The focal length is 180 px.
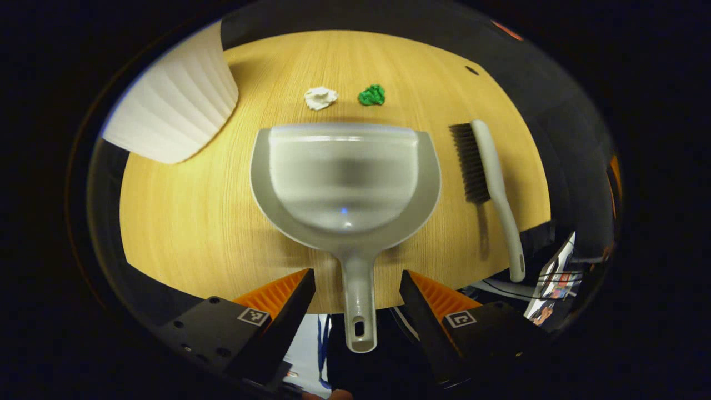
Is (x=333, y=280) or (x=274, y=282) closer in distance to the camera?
(x=274, y=282)

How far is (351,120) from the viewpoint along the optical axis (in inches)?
10.29

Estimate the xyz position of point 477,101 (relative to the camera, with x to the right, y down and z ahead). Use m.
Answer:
(0.328, -0.304, 0.308)

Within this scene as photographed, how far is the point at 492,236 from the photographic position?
26.2cm

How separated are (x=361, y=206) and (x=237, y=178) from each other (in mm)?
186

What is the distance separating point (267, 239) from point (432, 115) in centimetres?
37.8

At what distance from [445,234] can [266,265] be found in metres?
0.27

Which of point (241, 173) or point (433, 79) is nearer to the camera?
point (241, 173)

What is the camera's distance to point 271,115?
0.24 metres

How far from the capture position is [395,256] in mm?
234

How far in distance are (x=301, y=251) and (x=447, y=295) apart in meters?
0.18

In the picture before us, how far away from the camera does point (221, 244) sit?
0.640 feet

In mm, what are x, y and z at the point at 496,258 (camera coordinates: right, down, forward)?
(292, 133, 257)

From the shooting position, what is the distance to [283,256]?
0.684ft

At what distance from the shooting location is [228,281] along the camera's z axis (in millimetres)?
186

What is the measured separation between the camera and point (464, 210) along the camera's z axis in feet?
0.86

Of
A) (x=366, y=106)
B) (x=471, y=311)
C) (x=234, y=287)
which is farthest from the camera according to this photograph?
(x=366, y=106)

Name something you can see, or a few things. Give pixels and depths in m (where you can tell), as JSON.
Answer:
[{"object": "wooden desktop", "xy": [183, 222]}, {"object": "small broom", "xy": [489, 178]}, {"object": "grey dustpan", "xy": [344, 178], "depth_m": 0.218}, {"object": "white paper wad", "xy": [320, 98], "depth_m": 0.237}, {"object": "green paper wad", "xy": [371, 95], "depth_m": 0.260}, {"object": "white ribbed garbage bin", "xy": [175, 105]}]
